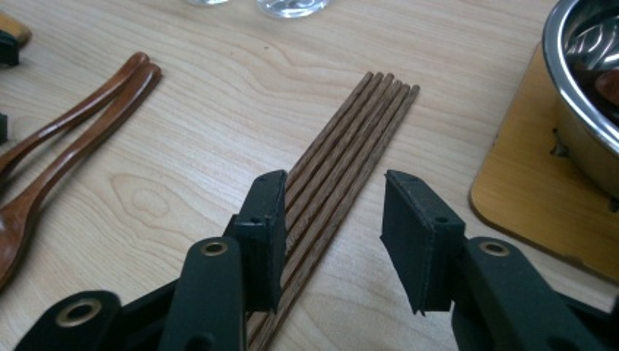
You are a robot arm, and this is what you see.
the ribbed dark-brown wooden chopsticks at (343, 164) depth estimate (cm):
15.8
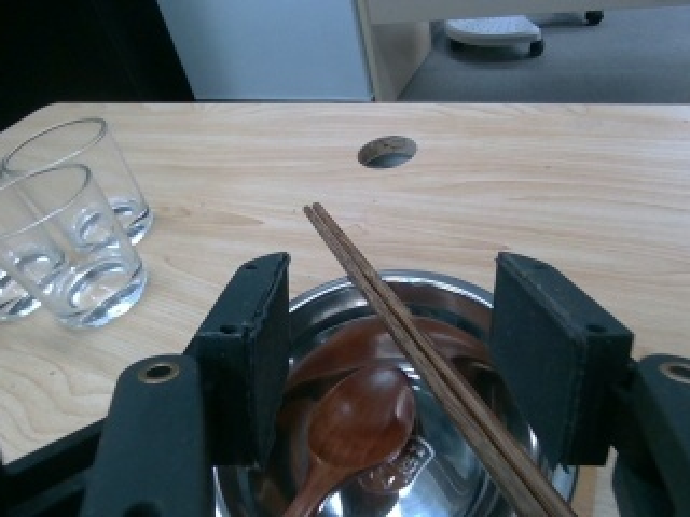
the wooden spoon at (354, 421) depth estimate (cm):
19.8
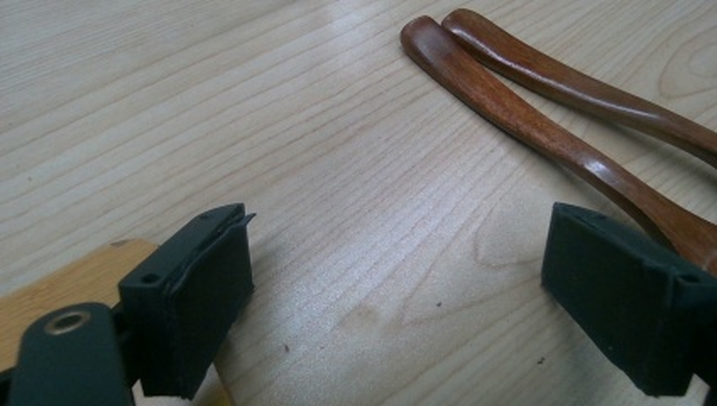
the wooden coaster at (51, 286) depth estimate (cm):
9.1
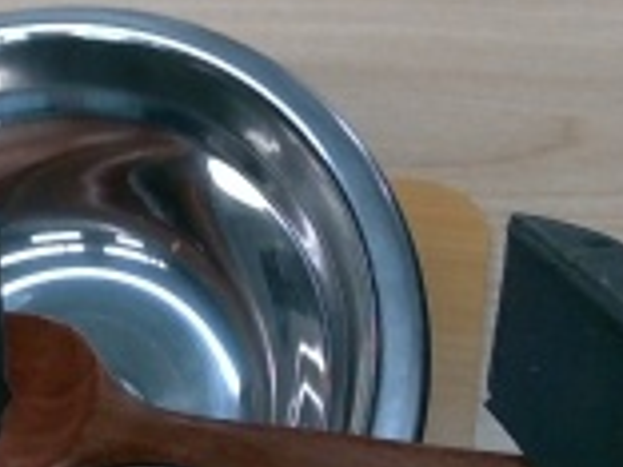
the bowl at (373, 237) depth estimate (cm):
13.3
